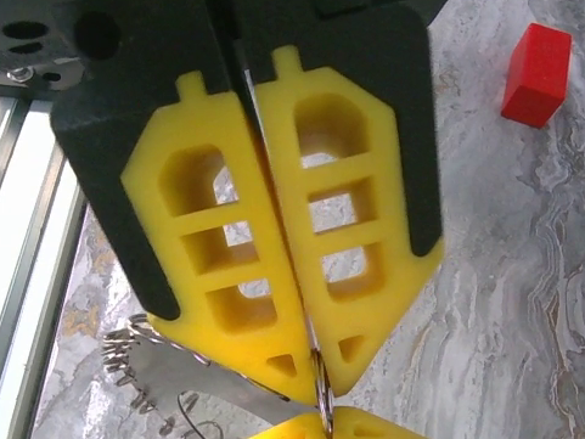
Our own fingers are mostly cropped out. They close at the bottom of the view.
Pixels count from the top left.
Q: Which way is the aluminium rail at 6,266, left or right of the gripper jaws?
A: left
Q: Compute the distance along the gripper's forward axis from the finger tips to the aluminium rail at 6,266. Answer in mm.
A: 146
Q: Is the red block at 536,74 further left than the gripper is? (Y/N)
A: N
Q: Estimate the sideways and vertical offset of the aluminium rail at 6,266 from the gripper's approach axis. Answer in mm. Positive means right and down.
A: (-162, 36)
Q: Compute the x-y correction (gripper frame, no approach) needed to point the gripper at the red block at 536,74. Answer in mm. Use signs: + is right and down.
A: (133, -48)
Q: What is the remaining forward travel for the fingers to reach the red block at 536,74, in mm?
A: 244
